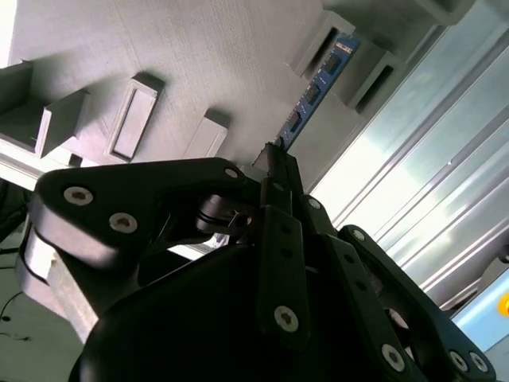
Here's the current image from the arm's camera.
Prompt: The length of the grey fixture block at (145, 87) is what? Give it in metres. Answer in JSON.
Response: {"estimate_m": 0.058}

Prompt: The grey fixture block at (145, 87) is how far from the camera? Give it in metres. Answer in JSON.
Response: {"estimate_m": 0.184}

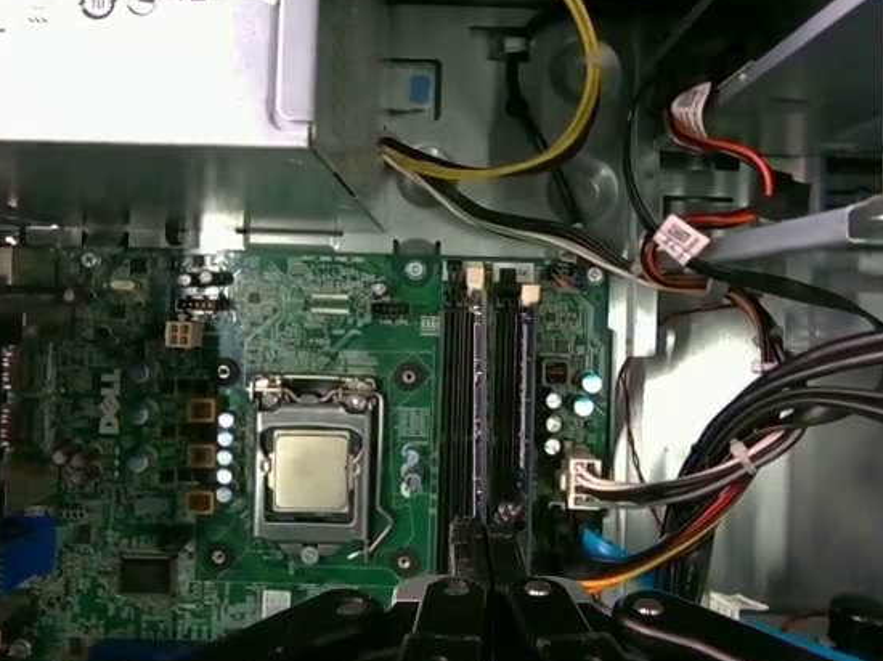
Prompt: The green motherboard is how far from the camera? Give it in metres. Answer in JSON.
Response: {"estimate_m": 0.257}

